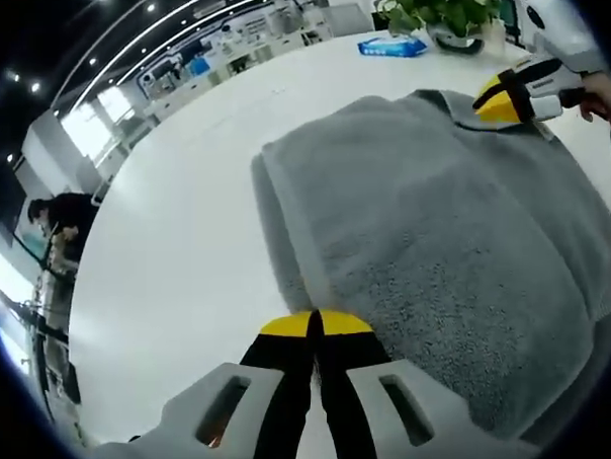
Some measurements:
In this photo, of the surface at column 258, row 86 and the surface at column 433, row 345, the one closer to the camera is the surface at column 433, row 345.
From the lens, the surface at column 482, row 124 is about six inches away.
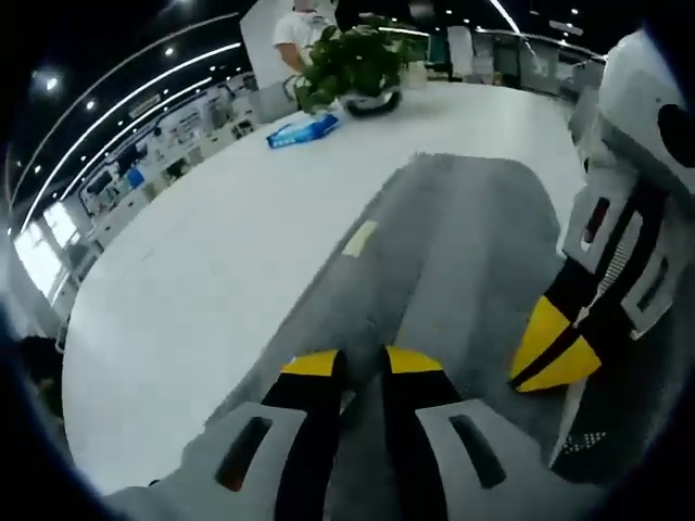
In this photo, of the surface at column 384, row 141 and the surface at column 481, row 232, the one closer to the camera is the surface at column 481, row 232.
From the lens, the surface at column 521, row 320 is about four inches away.
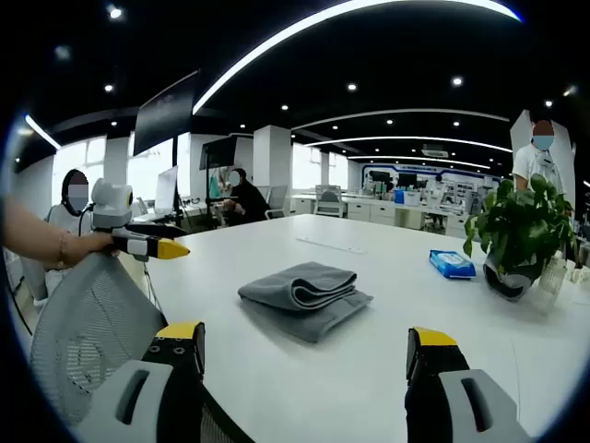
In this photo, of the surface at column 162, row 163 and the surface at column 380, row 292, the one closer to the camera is the surface at column 380, row 292.
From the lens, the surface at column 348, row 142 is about two hundred eleven inches away.
